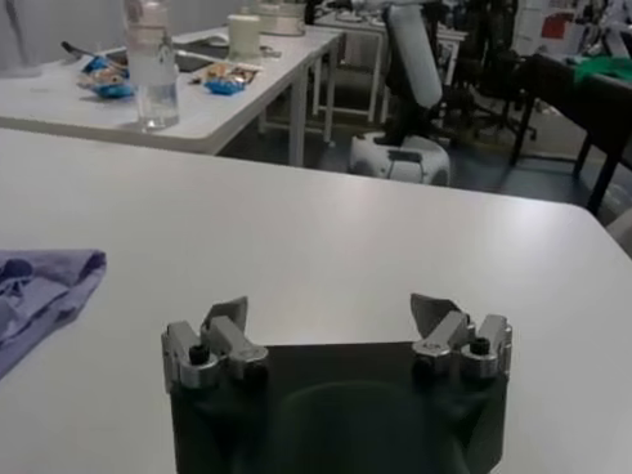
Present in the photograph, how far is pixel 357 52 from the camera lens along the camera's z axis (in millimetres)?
4353

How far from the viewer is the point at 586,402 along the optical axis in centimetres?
29.4

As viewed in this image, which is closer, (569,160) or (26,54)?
(26,54)

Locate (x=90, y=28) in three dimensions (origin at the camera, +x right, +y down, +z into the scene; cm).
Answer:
(-117.8, -108.8, 230.3)

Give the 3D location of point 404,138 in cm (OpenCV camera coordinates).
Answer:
(49.8, -54.9, 236.4)

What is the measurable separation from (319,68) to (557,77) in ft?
7.00

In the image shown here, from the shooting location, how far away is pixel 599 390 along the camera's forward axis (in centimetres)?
30.3

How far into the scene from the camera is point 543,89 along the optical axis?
2465mm

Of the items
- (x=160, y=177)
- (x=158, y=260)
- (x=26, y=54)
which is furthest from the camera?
(x=26, y=54)

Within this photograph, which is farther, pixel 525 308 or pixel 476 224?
pixel 476 224

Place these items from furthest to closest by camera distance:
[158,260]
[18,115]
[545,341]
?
[18,115]
[158,260]
[545,341]

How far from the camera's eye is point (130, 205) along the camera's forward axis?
1.662 feet

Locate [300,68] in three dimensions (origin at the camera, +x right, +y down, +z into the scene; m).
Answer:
(-0.053, -0.588, 1.504)

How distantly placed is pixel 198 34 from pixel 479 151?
2235mm

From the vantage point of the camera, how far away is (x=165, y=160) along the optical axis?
24.69 inches

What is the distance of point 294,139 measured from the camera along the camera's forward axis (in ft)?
6.25

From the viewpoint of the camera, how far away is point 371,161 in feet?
7.34

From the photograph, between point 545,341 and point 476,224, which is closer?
point 545,341

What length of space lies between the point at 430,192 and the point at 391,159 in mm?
1694

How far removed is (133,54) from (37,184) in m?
0.28

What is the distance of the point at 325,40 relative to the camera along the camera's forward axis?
2025 millimetres

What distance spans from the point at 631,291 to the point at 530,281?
10.4cm

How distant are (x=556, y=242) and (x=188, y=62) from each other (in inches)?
42.12
